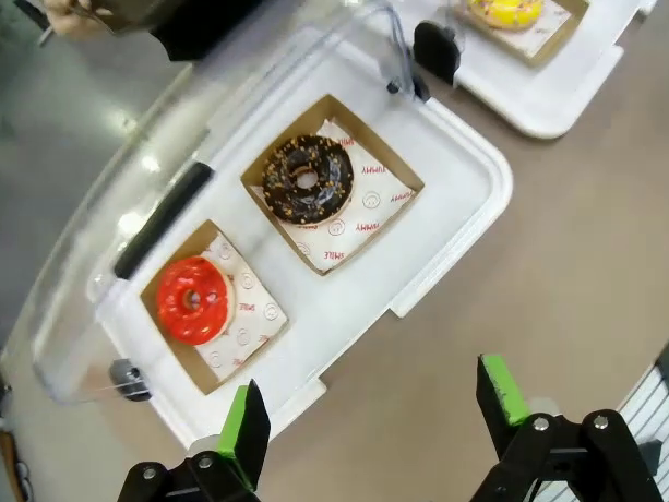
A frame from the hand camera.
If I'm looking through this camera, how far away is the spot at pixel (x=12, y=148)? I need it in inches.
56.7
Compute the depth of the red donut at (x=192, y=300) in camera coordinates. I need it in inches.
14.7
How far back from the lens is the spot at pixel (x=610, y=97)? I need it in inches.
16.5
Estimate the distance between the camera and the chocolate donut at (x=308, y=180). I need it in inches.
15.1
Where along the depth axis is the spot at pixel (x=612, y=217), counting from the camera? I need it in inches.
15.5
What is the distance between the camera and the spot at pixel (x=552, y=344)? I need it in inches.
14.7
